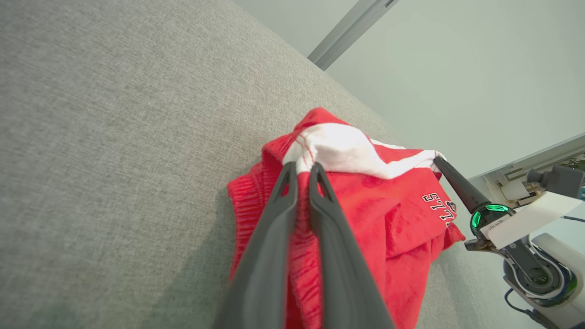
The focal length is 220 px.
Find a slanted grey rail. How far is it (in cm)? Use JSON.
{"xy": [351, 27], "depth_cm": 56.6}
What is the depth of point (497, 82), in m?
0.68
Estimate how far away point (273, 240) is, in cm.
6.4
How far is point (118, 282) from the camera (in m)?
0.09
